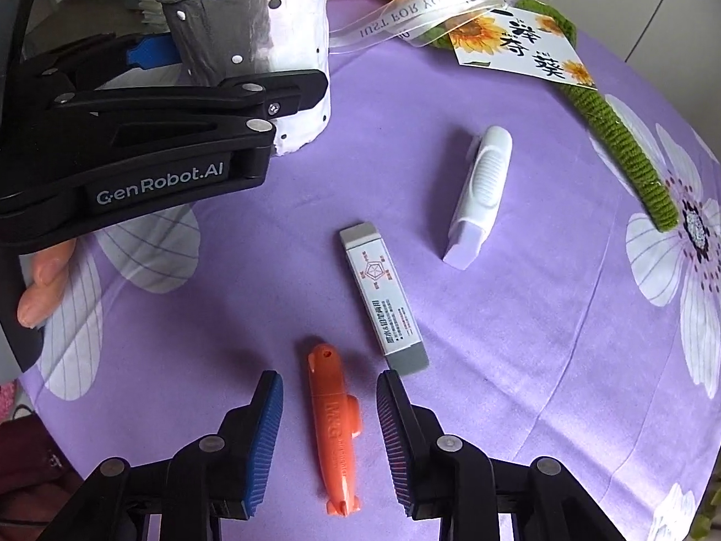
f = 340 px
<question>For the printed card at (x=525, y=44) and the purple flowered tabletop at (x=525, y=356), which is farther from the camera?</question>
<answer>Looks like the printed card.</answer>
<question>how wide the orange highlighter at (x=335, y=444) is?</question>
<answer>About 1.8 cm, judging by the image.</answer>
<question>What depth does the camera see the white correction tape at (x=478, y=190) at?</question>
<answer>The camera is 12.8 cm from the white correction tape at (x=478, y=190).</answer>
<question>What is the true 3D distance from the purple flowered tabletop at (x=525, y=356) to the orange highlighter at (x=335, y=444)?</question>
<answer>Estimated: 8.7 cm.</answer>
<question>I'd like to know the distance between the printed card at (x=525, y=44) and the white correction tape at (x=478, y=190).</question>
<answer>My estimate is 14.9 cm.</answer>
